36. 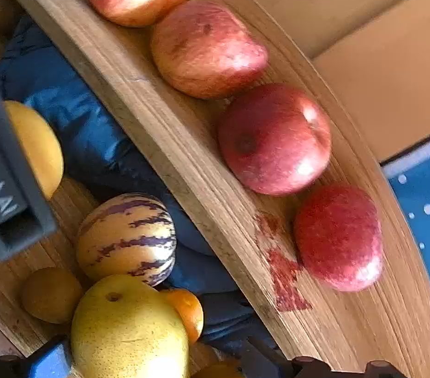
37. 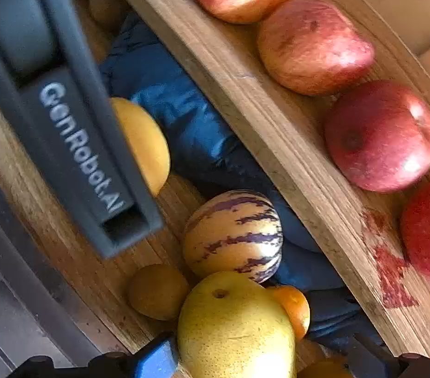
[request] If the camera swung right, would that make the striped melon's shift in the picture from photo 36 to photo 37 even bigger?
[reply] No.
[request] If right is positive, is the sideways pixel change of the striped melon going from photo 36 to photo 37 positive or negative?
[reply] Positive.
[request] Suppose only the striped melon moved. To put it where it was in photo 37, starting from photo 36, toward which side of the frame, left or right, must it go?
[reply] Right.
